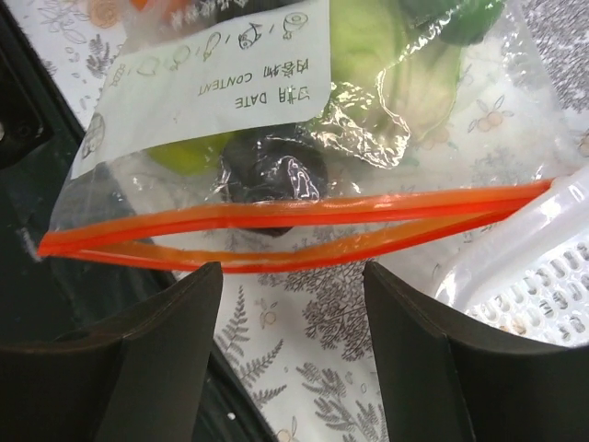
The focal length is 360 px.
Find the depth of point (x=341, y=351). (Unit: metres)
0.225 metres
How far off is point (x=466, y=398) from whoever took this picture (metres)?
0.061 metres
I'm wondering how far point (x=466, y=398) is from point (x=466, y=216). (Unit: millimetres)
101 millimetres
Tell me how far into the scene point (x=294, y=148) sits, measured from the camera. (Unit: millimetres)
138 millimetres
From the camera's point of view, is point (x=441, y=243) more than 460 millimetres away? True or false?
False
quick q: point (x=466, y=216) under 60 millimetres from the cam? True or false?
False
